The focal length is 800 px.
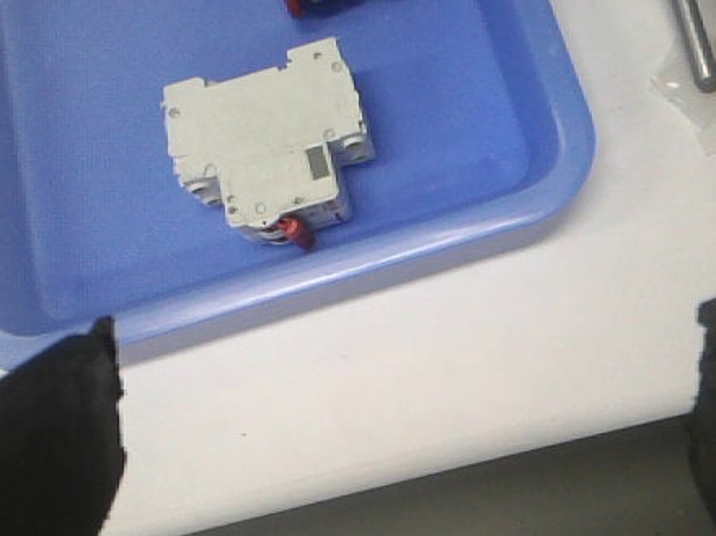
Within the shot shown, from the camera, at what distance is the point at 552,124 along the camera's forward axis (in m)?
0.30

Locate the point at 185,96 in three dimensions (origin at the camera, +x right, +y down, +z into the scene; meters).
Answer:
(-0.068, -0.068, 0.317)

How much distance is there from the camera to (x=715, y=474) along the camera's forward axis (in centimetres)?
9.9

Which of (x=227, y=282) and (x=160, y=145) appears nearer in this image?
(x=227, y=282)

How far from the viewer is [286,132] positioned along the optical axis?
308 millimetres

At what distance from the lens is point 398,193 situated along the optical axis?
0.34 meters

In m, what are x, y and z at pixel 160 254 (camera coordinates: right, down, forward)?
(-0.083, -0.006, 0.345)

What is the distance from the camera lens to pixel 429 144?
0.34 meters

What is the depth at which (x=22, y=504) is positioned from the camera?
0.279ft

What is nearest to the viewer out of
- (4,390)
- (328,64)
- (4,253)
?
(4,390)

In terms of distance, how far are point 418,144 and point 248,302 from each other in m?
0.10

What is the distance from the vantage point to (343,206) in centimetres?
31.8

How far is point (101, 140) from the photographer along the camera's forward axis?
36.0cm

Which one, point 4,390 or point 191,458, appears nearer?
point 4,390

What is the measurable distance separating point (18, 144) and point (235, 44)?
106mm

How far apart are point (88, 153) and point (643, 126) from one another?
0.24 meters

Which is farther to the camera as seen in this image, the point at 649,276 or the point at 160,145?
the point at 160,145

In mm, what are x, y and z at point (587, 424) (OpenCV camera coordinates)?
(88, 60, 309)

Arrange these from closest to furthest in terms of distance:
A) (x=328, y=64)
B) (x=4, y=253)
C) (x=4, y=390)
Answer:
(x=4, y=390)
(x=328, y=64)
(x=4, y=253)

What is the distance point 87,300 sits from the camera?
13.64 inches

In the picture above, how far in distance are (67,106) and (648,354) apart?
0.892 ft

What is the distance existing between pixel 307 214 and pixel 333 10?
0.11 m

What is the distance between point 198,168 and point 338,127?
0.06 metres
